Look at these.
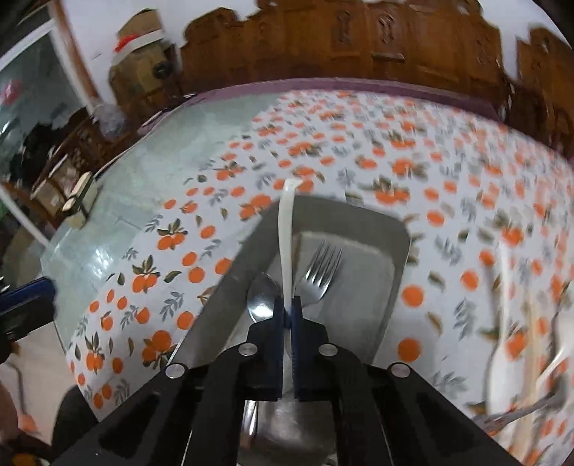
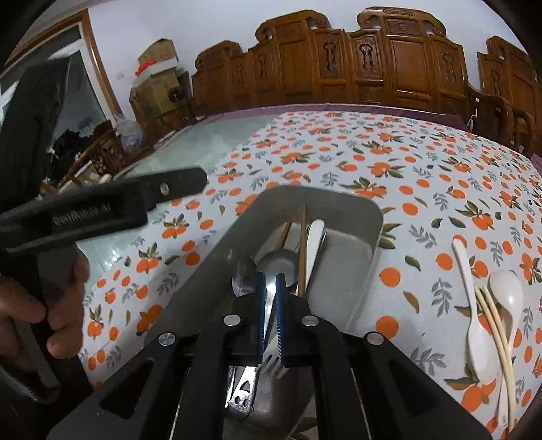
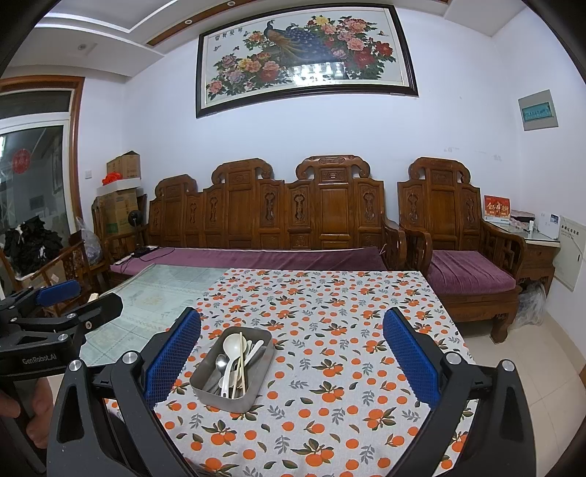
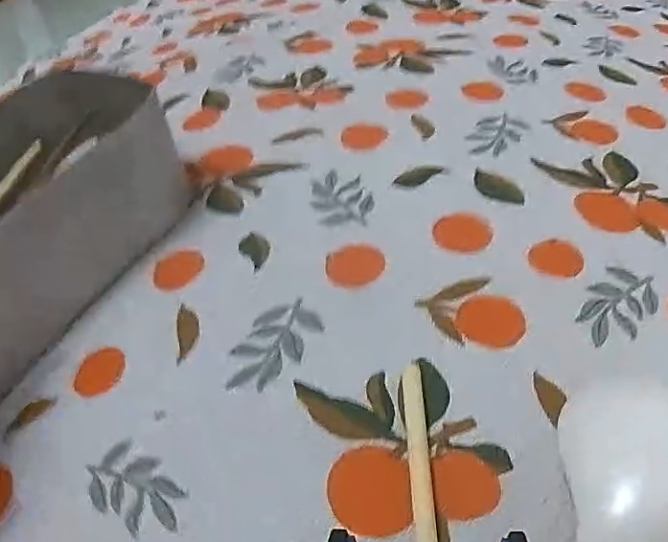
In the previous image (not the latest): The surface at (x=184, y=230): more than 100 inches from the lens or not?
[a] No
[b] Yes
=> a
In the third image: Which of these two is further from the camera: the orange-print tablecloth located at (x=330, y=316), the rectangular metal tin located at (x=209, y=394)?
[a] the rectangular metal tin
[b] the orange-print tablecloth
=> b
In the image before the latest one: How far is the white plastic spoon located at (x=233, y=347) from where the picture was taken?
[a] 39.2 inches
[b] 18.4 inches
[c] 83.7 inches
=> b
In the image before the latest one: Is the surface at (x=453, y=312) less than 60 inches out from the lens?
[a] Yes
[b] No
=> a
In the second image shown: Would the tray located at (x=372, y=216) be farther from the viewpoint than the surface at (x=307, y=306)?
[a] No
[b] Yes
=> b
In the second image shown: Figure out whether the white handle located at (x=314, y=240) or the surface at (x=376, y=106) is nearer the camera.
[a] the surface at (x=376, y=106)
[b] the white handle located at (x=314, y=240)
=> b
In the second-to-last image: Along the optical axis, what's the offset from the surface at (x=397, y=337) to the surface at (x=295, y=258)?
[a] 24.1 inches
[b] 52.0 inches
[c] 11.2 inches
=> b
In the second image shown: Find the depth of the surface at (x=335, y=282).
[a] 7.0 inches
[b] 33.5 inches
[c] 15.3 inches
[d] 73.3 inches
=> a
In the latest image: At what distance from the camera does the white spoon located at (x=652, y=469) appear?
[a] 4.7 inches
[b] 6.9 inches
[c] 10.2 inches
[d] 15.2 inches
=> a
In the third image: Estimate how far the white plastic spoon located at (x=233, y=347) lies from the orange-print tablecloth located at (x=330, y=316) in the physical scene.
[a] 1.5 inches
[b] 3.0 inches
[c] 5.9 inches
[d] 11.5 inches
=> d
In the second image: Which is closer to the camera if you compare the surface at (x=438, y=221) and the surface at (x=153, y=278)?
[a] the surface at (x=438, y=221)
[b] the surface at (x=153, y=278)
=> a
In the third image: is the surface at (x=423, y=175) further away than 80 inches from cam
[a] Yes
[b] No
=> b
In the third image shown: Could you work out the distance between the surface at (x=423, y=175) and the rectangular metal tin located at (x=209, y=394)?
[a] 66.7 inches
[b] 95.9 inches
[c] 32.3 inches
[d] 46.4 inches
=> a
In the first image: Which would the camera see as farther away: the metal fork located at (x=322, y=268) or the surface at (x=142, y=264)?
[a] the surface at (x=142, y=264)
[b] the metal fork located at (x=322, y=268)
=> a
